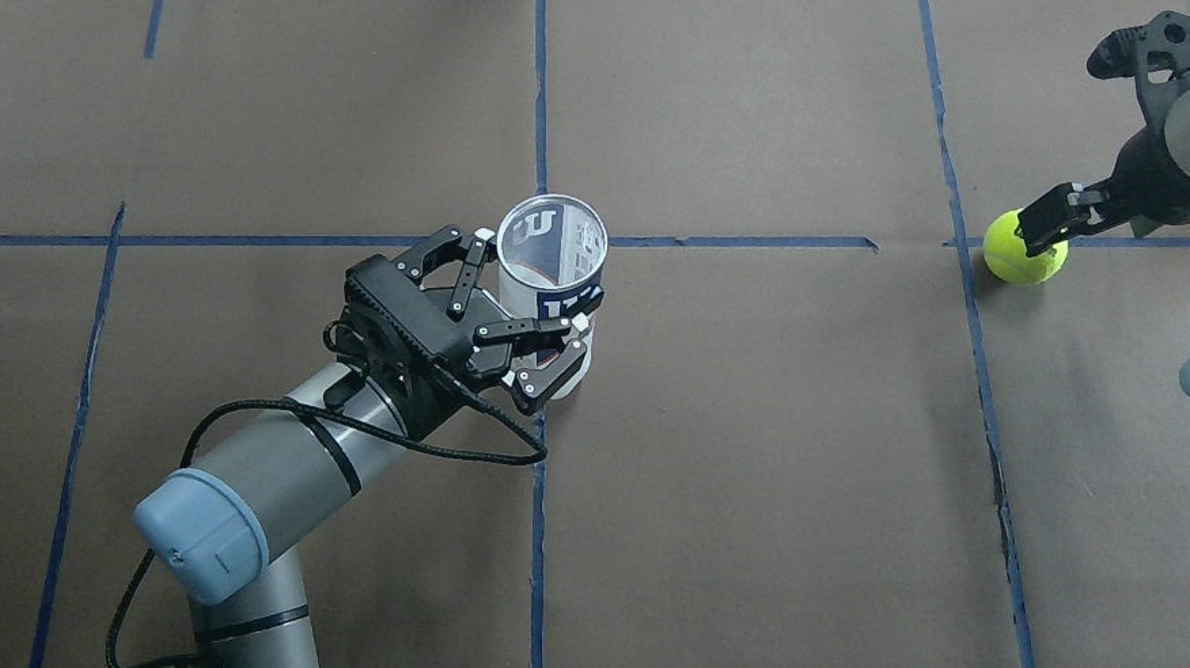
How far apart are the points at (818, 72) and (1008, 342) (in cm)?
33.2
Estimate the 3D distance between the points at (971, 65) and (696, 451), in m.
0.51
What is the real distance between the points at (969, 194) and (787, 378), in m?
0.27
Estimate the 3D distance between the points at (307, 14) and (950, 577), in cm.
82.0
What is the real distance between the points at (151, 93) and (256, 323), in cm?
28.1
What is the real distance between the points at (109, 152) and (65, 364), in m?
0.22
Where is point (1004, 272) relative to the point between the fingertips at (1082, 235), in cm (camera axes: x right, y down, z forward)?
-2.9, 2.4, 7.5
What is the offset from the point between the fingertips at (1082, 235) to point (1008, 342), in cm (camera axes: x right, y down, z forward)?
-2.7, 8.8, 7.1
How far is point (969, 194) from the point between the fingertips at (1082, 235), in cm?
14.7
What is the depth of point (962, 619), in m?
0.78
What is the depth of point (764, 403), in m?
0.84
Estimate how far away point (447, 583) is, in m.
0.79
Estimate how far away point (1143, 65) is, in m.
0.65
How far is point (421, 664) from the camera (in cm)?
76.2
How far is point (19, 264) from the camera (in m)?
0.89
